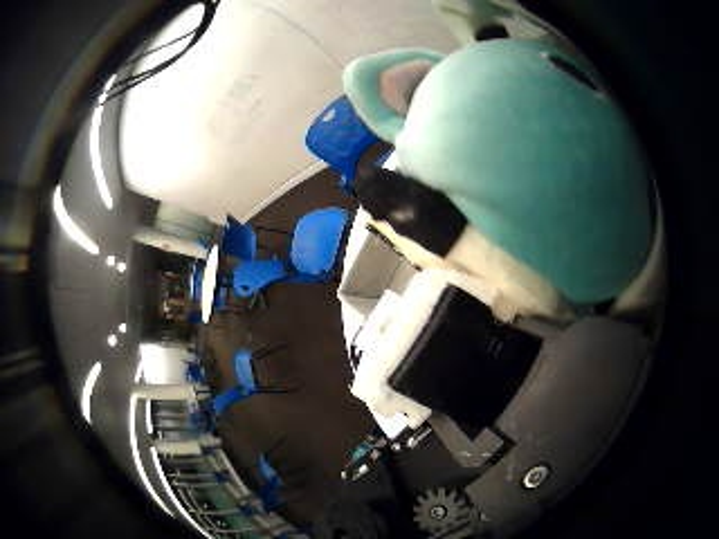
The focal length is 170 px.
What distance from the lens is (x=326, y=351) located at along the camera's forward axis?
1429 mm

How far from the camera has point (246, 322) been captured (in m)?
2.388

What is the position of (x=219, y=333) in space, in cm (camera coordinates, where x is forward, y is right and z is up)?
(319.0, -334.3, -166.7)

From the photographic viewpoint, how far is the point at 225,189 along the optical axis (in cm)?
224.4

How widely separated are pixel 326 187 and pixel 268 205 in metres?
1.625

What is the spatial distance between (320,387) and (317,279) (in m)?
1.251

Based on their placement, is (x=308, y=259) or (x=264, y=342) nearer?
(x=308, y=259)

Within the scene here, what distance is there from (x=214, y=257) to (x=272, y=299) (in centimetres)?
90.4

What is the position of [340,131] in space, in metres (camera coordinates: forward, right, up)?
(0.712, -0.081, 0.683)

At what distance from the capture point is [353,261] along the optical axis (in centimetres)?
24.4

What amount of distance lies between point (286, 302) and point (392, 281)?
182.1cm

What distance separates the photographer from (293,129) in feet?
4.757

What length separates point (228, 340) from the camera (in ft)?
9.082

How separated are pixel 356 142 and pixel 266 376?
2682mm

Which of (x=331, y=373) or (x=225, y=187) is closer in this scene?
(x=331, y=373)

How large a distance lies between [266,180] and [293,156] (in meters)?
0.696

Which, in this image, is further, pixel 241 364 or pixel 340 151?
pixel 241 364

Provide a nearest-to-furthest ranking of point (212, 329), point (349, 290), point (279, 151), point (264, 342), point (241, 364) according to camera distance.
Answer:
point (349, 290)
point (241, 364)
point (279, 151)
point (264, 342)
point (212, 329)

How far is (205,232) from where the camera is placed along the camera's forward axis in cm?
340.1

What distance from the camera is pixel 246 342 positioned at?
228.6 centimetres

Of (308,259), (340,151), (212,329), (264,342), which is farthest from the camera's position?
(212,329)

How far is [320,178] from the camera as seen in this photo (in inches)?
81.91

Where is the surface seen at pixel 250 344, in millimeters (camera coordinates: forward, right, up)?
(2188, -1638, -1234)
